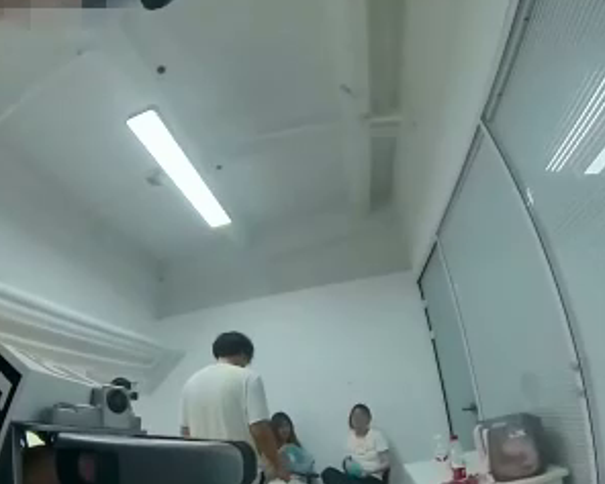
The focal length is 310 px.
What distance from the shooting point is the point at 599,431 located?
65.5cm

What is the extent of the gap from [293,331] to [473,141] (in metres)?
2.440

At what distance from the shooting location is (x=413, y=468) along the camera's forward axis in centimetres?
135.2

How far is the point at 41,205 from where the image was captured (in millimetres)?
2366

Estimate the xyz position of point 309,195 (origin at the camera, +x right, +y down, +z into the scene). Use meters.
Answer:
(0.077, -0.525, 3.534)

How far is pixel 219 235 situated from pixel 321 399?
225.9 centimetres

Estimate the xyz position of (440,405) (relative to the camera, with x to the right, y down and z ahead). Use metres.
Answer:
(1.362, 1.530, 2.530)

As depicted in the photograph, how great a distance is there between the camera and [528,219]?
113.5 cm

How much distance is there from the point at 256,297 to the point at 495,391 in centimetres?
262.3

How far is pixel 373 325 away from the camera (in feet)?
10.038

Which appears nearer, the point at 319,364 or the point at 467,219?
the point at 467,219

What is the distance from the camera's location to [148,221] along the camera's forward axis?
331.2cm

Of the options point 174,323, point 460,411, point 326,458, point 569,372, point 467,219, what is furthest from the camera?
point 174,323

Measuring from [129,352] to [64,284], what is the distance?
36.65 inches

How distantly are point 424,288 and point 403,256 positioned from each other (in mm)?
532

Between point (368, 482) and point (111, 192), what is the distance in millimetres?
3516

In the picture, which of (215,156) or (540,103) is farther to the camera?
(215,156)

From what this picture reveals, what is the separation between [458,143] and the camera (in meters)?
1.714

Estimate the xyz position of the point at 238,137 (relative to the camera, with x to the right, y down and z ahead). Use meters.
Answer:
(-0.556, -0.922, 2.762)

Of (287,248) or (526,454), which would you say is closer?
(526,454)

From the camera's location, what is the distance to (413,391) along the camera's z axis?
2.651 metres

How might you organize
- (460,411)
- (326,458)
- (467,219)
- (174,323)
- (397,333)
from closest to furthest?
(467,219) < (460,411) < (326,458) < (397,333) < (174,323)

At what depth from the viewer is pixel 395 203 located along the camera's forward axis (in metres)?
3.593
